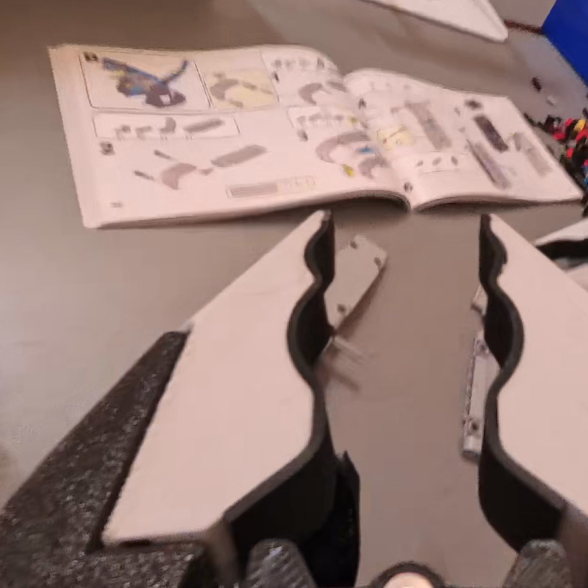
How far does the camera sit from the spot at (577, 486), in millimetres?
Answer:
That's 61 millimetres.
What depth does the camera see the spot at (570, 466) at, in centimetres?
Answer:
It's about 6.4 centimetres away.
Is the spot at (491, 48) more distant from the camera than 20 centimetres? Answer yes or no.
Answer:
yes
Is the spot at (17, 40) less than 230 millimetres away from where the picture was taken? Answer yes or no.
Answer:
no
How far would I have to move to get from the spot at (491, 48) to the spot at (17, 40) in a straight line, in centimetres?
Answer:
Roughly 42.4 centimetres.
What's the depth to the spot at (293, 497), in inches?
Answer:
2.8 inches or so.
